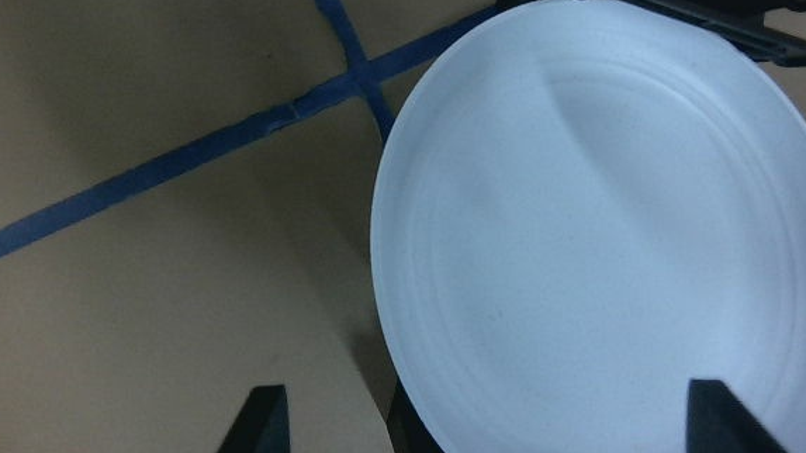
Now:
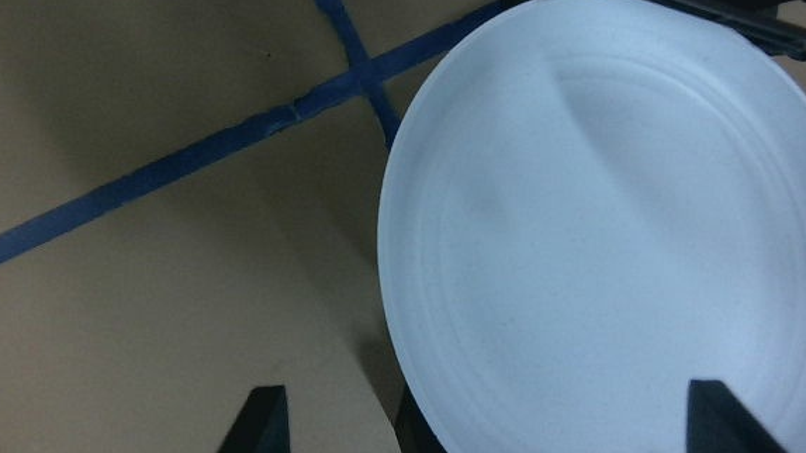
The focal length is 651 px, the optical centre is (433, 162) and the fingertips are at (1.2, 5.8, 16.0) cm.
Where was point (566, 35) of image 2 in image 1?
[557, 39]
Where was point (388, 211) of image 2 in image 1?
[381, 207]
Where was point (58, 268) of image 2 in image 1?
[63, 259]
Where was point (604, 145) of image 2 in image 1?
[594, 147]
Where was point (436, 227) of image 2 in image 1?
[423, 225]
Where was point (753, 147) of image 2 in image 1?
[739, 151]
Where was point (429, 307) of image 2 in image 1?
[417, 302]
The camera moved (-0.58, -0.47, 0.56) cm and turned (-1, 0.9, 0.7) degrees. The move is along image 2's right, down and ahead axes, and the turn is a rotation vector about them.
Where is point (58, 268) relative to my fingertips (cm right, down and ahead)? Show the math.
Match in image 1: (63, 259)
Lens distortion: small
Without the rotation = (63, 259) rotated by (1, -0.9, -0.7) degrees = (51, 253)
Parallax in y = 253 - 268 = -15 px
Pixels from centre = 253 - 162 = 91 px
Depth = (focal length · move down - pixels from centre · move ahead) / parallax = (651 · (-0.47) - 91 · 0.56) / (-15) = (-305.97 - 50.96) / (-15) = -356.93 / (-15) = 23.8 cm
Right of the camera = (x - centre x) · depth / focal length = (58 - 433) · 23.8 / 651 = -13.7 cm
Down from the camera = (y - centre y) · depth / focal length = (268 - 162) · 23.8 / 651 = 3.9 cm
From the fingertips = (right, down, depth) - fingertips = (-13.7, 3.9, 23.8) - (1.2, 5.8, 16.0) = (-14.9, -1.9, 7.8) cm
Between the fingers? no
